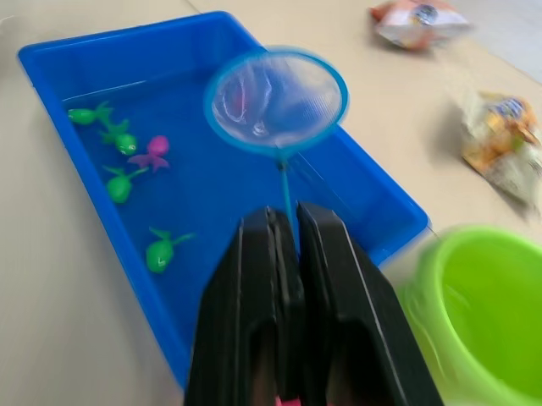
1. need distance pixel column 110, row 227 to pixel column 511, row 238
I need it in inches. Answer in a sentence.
The 3D distance between pixel column 110, row 227 and pixel column 511, row 238 comes to 9 inches.
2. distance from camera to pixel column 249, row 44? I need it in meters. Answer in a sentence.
Pixel column 249, row 44 has a depth from the camera of 0.31 meters.
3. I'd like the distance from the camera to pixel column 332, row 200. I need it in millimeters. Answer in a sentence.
The z-distance from the camera to pixel column 332, row 200 is 279 millimeters.
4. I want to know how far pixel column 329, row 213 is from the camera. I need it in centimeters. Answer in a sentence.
From the lens, pixel column 329, row 213 is about 8 centimeters away.
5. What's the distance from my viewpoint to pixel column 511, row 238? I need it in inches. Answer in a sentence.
In this image, the depth of pixel column 511, row 238 is roughly 8 inches.
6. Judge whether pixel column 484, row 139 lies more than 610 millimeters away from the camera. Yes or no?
no
